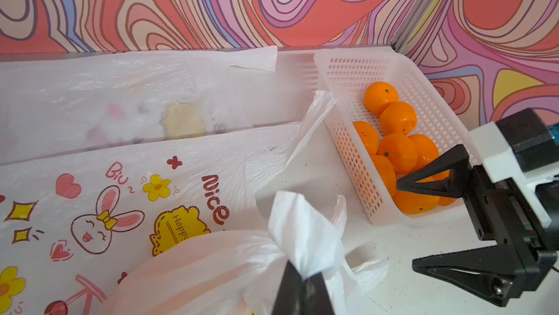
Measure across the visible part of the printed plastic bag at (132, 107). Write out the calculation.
Actual span ~ 15.0 cm
Opposite edges: (125, 53), (137, 142)
Apparent span = sqrt((137 - 125)**2 + (142 - 53)**2) = 90 px
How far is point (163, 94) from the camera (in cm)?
48.1
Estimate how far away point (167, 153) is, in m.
0.42
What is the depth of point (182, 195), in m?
0.39
